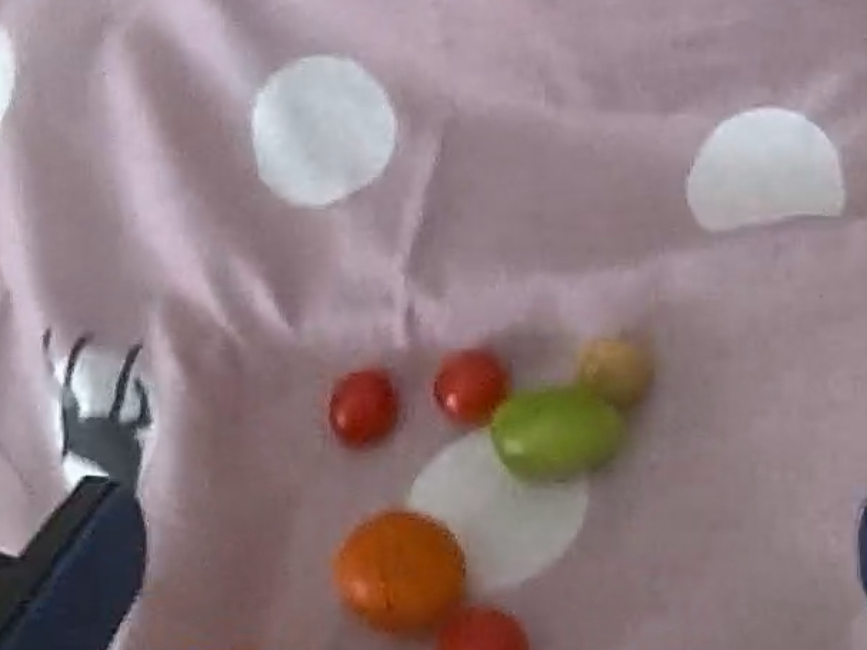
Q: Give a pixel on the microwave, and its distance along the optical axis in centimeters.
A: I don't see a microwave.
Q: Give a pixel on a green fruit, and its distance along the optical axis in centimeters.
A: [560, 432], 29 cm
